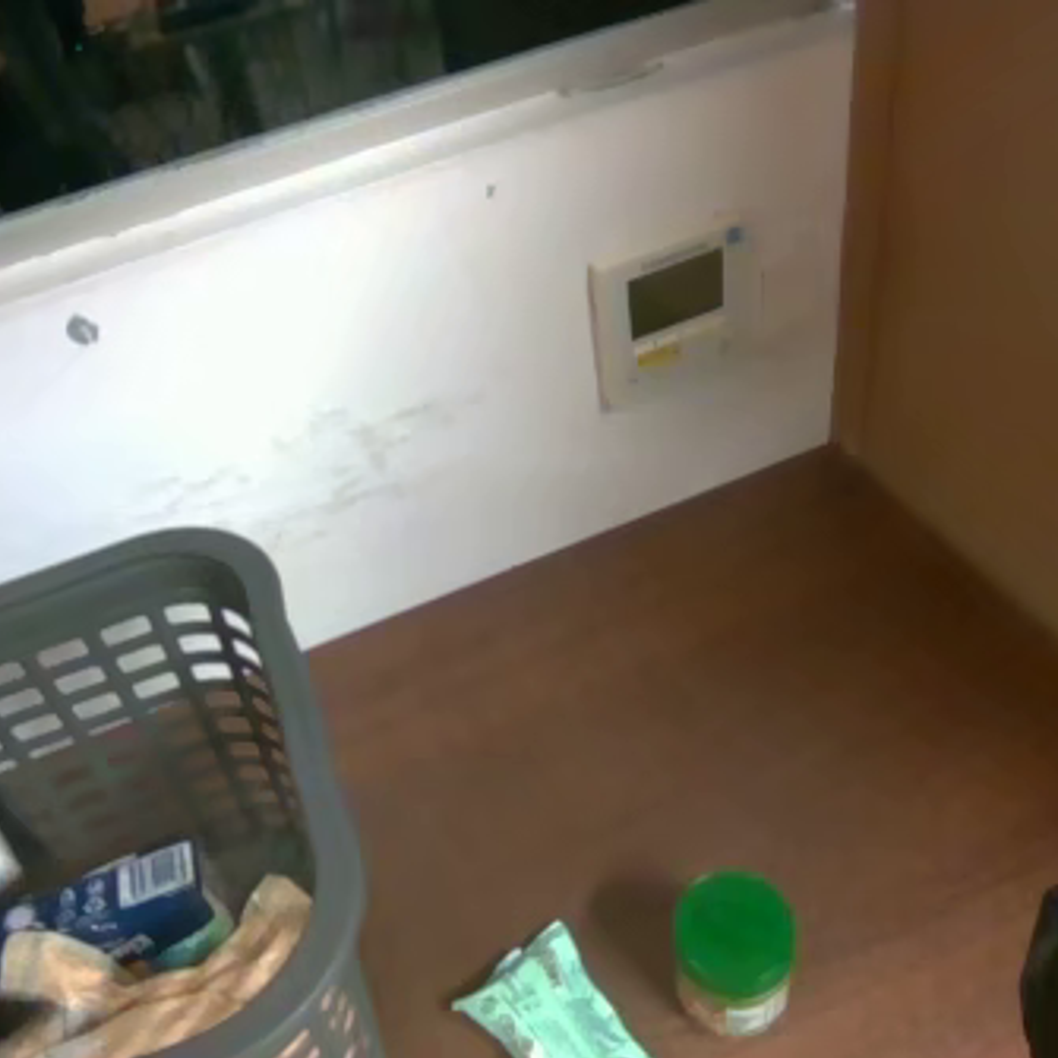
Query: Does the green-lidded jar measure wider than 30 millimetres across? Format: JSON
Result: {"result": true}
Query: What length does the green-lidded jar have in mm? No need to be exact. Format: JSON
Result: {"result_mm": 92}
